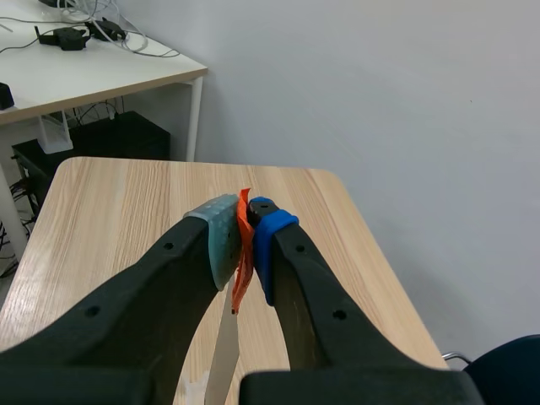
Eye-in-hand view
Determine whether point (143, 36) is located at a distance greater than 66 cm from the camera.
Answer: Yep
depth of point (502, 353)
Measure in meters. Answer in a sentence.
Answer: Measured from the camera, point (502, 353) is 0.539 m away.
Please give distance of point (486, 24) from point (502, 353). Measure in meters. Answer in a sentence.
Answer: Between point (486, 24) and point (502, 353), the distance is 0.644 m.
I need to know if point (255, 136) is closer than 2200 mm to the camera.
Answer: Yep
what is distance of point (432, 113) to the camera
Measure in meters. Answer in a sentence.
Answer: Point (432, 113) has a depth from the camera of 0.814 m.
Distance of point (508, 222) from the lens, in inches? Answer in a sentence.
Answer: The distance between the lens and point (508, 222) is 32.5 in.
